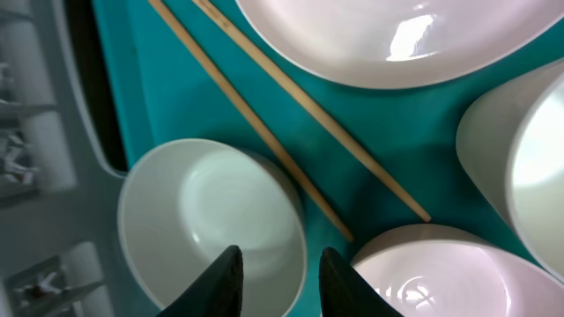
- Seen from my wrist camera, is the teal tray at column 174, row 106 above or below my line, and how far in millimetres? Tell me briefly.
- 18 mm up in the tool frame.
- Is the robot's tool lined up with the bowl at column 208, row 199, allowing 50 mm of error? Return a boolean.
- False
- How much more must the gripper move forward for its fingers to be level with the teal tray in millimetres? Tell me briefly.
- 131 mm from the fingertips.
